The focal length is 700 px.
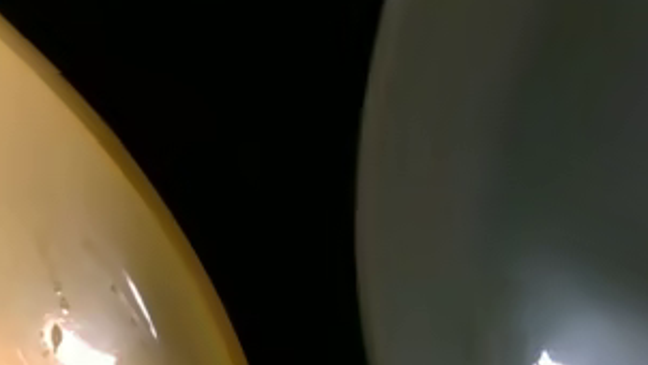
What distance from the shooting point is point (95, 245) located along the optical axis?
0.09 m

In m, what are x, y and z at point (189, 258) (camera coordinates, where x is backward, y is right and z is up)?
(-0.091, -0.018, -0.010)

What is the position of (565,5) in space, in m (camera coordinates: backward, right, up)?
(-0.091, 0.029, 0.021)

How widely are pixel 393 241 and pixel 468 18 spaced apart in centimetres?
3.0

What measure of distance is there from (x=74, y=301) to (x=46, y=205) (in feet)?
0.05

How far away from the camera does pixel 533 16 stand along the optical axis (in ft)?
0.30

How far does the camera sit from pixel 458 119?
0.09 meters

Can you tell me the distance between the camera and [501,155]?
9.4cm

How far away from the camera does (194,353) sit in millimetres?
93

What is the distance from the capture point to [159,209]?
0.09m

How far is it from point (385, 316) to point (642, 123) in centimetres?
4.2

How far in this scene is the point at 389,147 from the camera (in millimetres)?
95

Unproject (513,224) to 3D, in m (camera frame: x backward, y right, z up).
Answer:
(-0.096, 0.025, -0.006)

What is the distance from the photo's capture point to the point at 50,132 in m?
0.09

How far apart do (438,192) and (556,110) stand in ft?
0.06

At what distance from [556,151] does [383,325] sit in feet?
0.11

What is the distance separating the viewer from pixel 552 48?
92mm
